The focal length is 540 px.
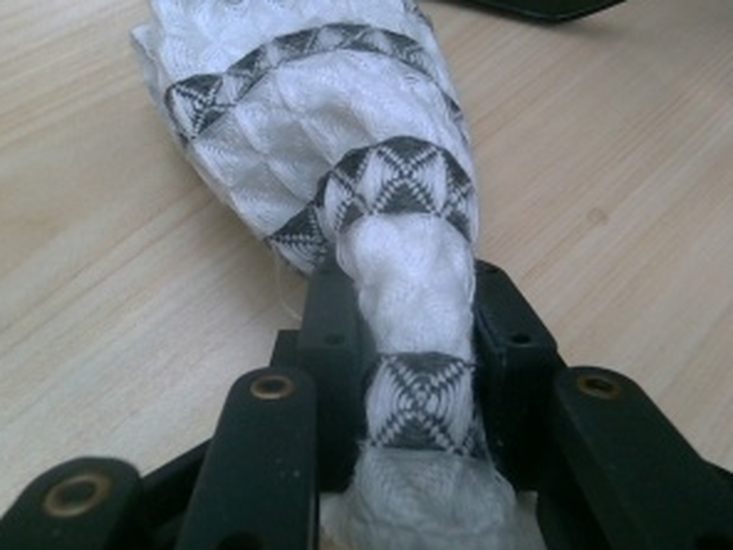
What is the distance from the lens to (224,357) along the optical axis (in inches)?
4.97

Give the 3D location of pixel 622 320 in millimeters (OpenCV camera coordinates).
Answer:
(70, 12, 148)

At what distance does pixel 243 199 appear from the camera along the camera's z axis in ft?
0.299

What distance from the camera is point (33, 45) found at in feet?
0.487

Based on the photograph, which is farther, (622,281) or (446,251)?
(622,281)

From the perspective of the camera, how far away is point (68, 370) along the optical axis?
11.9 centimetres

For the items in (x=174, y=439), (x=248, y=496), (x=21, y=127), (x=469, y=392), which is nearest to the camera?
(x=248, y=496)

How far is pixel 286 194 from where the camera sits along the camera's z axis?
0.091 m

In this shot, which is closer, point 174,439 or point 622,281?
point 174,439

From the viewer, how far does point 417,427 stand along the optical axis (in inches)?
2.89

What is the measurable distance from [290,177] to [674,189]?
0.135 m

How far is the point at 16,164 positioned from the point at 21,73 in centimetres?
3.0

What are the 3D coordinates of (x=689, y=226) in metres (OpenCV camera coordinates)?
(0.098, -0.015, 0.164)

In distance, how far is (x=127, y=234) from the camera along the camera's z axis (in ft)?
0.437

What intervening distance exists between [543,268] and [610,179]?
0.041 meters

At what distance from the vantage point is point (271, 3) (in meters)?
0.094

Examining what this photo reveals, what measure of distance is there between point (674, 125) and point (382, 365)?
156 millimetres
